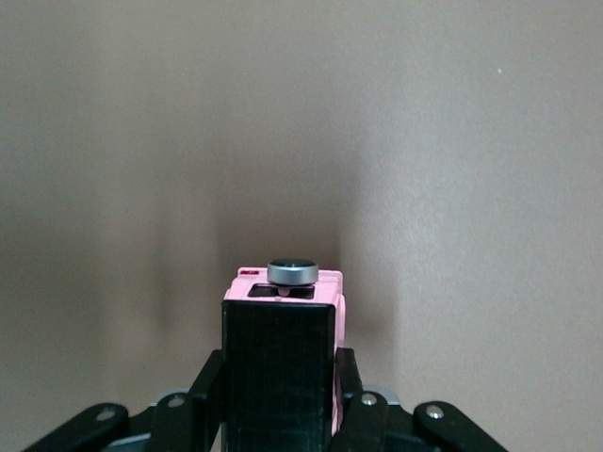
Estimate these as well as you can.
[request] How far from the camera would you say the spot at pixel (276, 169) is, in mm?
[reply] Around 182 millimeters.
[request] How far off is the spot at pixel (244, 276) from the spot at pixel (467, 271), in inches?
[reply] Around 4.2 inches.
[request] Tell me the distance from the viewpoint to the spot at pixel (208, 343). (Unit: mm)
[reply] Around 190 millimeters.
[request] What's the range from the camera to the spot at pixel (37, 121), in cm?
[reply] Around 19.1 centimeters.
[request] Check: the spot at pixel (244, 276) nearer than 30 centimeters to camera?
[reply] Yes.
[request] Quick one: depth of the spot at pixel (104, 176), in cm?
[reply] Around 18.9 centimeters.
